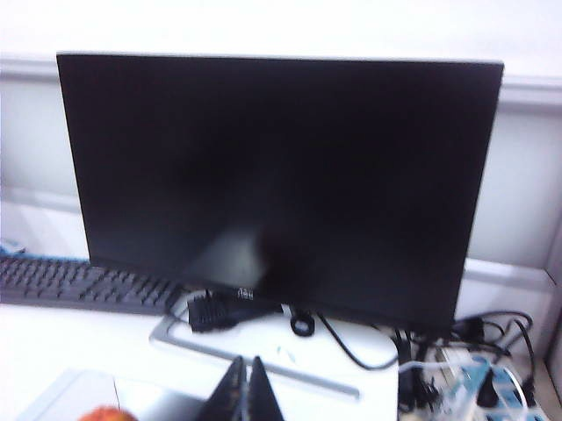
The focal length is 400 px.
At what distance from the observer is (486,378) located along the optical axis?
541mm

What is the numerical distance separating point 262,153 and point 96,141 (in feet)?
0.802

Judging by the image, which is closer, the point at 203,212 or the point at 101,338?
the point at 203,212

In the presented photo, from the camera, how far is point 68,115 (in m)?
0.548

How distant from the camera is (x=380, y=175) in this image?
17.45 inches

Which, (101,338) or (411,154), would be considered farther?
(101,338)

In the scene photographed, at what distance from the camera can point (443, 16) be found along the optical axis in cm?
55.2

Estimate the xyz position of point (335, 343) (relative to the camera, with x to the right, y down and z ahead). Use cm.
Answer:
(7.5, 20.3, 60.5)

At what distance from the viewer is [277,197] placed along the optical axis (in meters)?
0.492

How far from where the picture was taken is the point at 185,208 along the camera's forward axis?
0.543 metres

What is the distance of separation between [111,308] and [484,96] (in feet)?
1.980

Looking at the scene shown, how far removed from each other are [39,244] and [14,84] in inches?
13.53

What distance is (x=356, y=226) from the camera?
0.476 metres

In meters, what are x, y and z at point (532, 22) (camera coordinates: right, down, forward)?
(0.326, -0.248, 0.528)

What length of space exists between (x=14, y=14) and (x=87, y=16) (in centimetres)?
16.4

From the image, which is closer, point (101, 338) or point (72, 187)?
point (101, 338)

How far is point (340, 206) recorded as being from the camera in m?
0.472

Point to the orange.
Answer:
[106,414]
